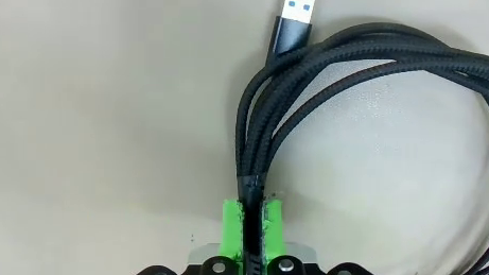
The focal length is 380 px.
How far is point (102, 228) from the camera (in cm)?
17.1
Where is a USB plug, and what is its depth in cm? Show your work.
Location: (296, 11)
Endpoints: (275, 23), (310, 32)
Size in the image = √((310 - 275)² + (32 - 23)²) = 36 px
True size ≈ 1.4 cm
Depth = focal length · true size / size in the image = 380 · 1.4 / 36 = 14.8 cm
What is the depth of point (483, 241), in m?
0.19
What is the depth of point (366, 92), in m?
0.16
